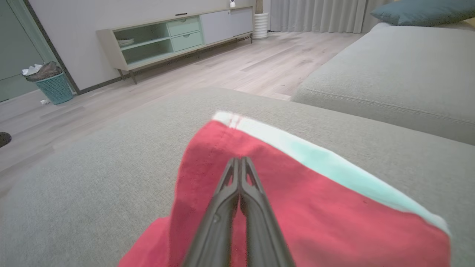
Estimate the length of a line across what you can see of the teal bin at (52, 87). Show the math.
Real span ≈ 23.3 cm
Edge pixels: (49, 78), (58, 104)
Span in pixels = sqrt((58 - 49)^2 + (104 - 78)^2) = 28 px
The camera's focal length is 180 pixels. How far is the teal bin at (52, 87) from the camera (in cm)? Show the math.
Depth = focal length * real span / span in pixels = 180 * 23.3 / 28 = 149.8 cm
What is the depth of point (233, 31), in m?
2.540
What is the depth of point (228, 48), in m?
2.787
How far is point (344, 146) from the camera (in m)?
0.229
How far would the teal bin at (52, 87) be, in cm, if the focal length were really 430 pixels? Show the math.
Depth = focal length * real span / span in pixels = 430 * 23.3 / 28 = 357.8 cm
